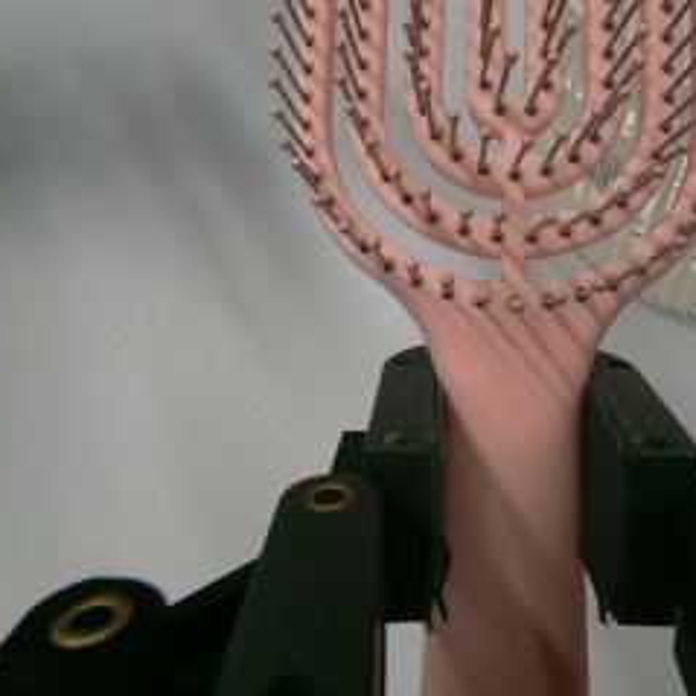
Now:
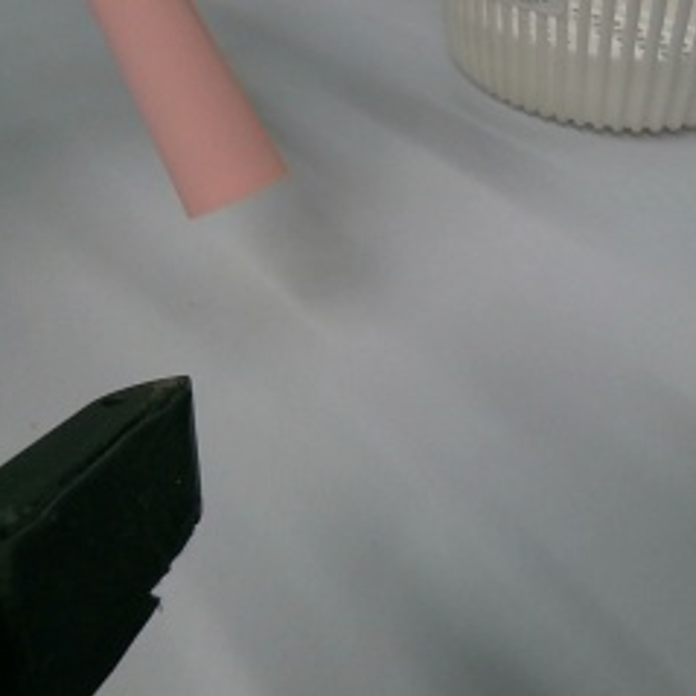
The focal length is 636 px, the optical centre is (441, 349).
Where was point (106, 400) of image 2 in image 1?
on the gripper
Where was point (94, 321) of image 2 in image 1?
[164, 403]
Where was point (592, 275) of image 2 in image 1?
hidden
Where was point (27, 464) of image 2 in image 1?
on the gripper
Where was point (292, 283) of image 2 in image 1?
[338, 408]
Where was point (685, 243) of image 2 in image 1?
hidden
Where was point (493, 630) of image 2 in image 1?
out of view
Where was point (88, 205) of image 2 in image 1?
[173, 267]
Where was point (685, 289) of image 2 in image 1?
hidden
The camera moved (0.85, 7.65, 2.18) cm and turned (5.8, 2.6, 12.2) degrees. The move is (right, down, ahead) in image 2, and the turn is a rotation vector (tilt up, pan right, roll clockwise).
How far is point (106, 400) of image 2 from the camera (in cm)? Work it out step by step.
Match in image 1: it moves with the camera, so can't triangulate
Estimated depth ≈ 8.3 cm
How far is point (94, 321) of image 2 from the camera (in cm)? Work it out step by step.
Match in image 1: (164, 403)
Lens distortion: small
Without the rotation = (164, 403) rotated by (-5.8, -2.6, -12.2) degrees = (149, 533)
Disparity in y = 533 - 321 = 212 px
Pixels from centre = 533 - 349 = 184 px
Depth = (focal length * move down - pixels from centre * move ahead) / disparity = (636 * 7.65 - 184 * 2.18) / 212 = (4865.4 - 401.12) / 212 = 4464.28 / 212 = 21.1 cm
